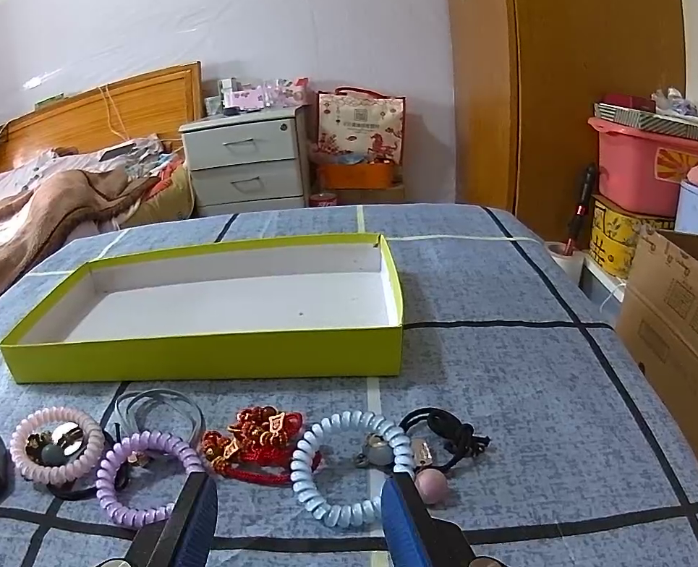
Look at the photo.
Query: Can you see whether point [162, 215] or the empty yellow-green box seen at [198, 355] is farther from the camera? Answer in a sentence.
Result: Between point [162, 215] and the empty yellow-green box seen at [198, 355], the more distant from the lens is point [162, 215].
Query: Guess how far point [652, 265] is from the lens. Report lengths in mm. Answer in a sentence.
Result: Relative to the camera, point [652, 265] sits at a depth of 625 mm.
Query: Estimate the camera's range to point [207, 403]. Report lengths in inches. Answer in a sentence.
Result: Point [207, 403] lies at roughly 9.2 in from the camera.
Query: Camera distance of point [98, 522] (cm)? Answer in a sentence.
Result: The range from the camera to point [98, 522] is 15.5 cm.
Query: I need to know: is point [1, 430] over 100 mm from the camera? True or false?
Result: true
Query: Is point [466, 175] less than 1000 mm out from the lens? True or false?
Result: false
